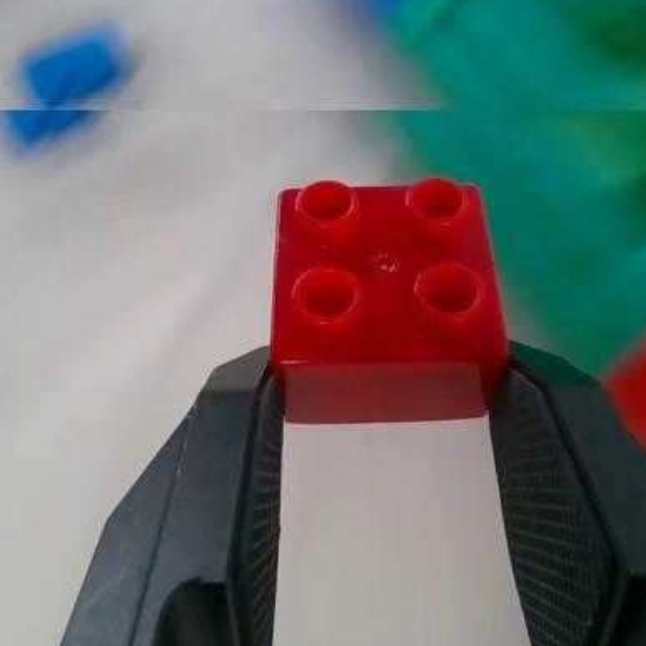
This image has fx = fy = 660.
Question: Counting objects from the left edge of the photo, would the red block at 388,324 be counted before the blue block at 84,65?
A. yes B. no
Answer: B

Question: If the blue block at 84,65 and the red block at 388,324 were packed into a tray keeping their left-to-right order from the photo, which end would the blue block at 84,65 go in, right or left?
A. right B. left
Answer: B

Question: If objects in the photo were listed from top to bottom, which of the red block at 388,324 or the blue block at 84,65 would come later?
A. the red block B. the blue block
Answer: A

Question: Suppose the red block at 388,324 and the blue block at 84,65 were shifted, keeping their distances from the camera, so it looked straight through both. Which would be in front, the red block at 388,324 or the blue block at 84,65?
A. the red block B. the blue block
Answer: A

